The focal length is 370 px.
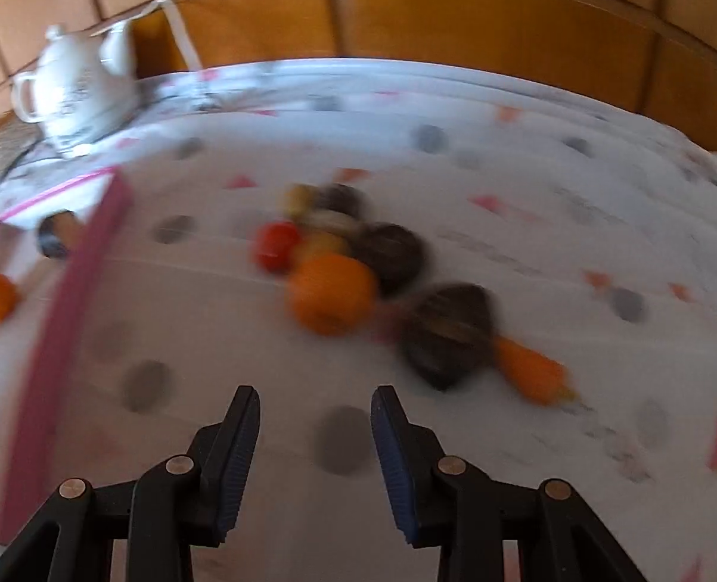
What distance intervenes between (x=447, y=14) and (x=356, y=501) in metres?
0.444

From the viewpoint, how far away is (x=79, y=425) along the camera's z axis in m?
0.140

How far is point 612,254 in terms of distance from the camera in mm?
212

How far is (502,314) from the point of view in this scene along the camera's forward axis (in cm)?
18.5

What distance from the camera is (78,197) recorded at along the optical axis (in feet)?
0.842

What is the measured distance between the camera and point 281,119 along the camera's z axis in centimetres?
29.6

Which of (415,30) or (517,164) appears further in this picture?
(415,30)

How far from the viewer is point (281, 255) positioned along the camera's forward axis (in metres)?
0.195

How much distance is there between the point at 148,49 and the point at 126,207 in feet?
1.126

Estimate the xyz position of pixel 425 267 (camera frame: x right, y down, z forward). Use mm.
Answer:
(35, -12, 186)

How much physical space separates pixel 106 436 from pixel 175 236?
0.463ft

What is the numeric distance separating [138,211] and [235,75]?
25.9 cm

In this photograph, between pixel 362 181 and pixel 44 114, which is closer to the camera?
pixel 362 181

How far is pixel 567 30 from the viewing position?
283mm

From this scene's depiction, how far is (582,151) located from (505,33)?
0.566 feet

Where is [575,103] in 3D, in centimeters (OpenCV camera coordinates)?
(25.8, -21.4, 33.0)

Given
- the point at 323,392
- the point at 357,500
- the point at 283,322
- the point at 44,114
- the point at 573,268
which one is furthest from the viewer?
the point at 44,114

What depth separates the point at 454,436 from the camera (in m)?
0.145

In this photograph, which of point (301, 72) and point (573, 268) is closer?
point (573, 268)

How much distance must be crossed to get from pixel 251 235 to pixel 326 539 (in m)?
0.180

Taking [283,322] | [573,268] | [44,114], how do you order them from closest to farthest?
[283,322]
[573,268]
[44,114]

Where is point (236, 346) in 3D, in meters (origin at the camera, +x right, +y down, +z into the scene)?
(-0.060, 0.028, 0.174)

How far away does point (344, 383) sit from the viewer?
0.162 meters
